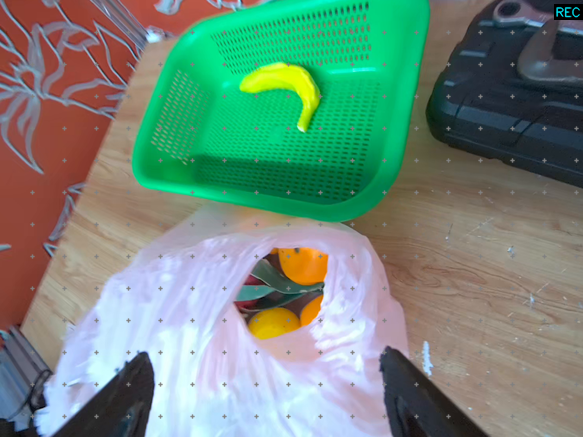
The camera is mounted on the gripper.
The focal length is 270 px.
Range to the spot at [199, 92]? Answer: 45.4cm
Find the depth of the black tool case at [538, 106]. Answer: 23.6cm
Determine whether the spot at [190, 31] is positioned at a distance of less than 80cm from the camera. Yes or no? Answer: yes
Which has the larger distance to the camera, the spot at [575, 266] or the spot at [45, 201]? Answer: the spot at [45, 201]
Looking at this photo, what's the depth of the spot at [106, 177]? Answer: 56.2cm
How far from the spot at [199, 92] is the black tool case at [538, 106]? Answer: 44.5cm
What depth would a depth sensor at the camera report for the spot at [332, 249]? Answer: 18.3cm
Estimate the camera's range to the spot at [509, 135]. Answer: 24.9cm
